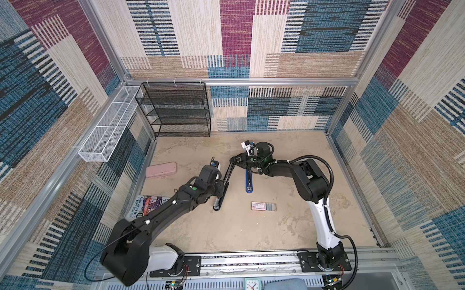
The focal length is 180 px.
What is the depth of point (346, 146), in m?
1.11
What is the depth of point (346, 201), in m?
0.93
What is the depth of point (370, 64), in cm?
90.4
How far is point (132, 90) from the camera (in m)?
0.94
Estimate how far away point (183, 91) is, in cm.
103.0
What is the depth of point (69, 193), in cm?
62.9
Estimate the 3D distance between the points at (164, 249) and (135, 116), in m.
0.79
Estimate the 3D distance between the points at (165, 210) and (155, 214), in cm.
2.7
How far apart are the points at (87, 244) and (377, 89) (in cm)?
139.3
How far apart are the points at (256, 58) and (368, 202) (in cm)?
92.0
